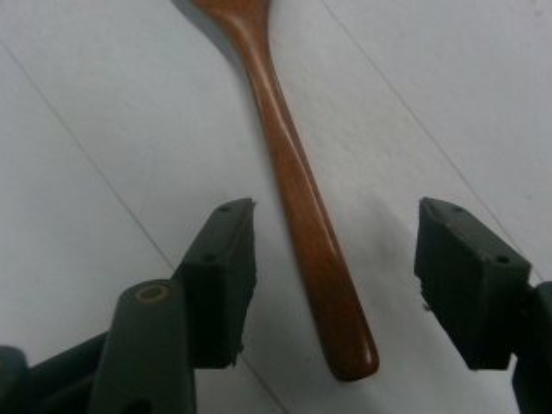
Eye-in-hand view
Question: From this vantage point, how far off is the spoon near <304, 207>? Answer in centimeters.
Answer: 12.0 centimeters

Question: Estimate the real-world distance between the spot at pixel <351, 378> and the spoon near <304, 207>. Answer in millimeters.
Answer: 57 millimeters

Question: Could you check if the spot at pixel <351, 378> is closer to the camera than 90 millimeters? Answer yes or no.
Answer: no

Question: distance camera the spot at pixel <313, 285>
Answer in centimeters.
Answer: 12.0 centimeters

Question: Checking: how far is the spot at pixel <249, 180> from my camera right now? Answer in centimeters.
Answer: 12.7 centimeters

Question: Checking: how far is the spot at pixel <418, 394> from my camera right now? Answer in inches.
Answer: 4.9 inches

